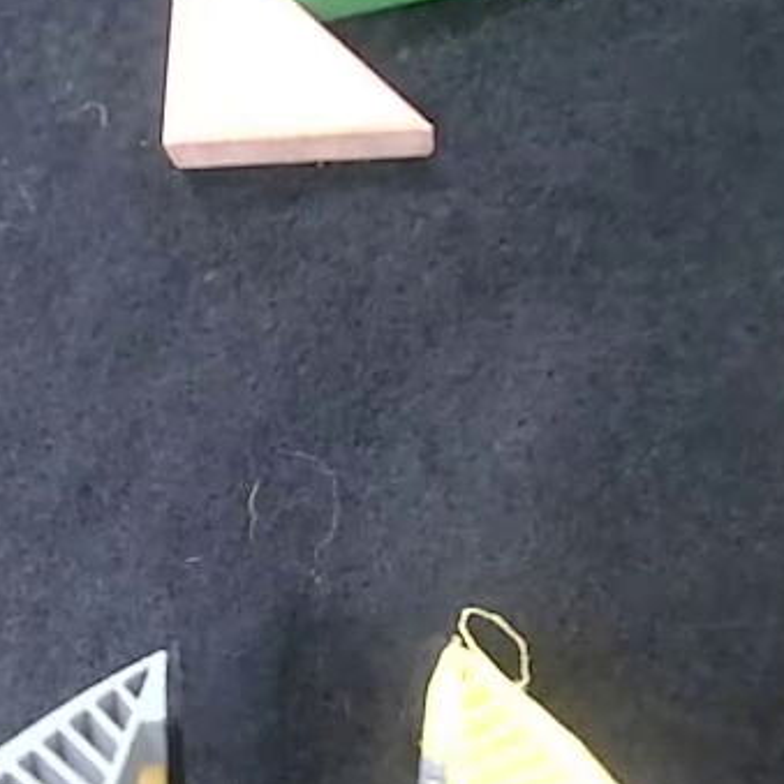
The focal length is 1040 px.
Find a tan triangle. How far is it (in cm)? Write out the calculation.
Position in the image: (283, 89)
Opposite edges: (165, 77), (380, 77)
Span in the image = 380 − 165 = 215 px
True span ≈ 3.0 cm
Depth = focal length × true span / span in the image = 1040 × 3.0 / 215 = 14.5 cm
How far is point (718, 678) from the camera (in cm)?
13.1
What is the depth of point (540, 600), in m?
0.137
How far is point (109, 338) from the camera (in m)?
0.154
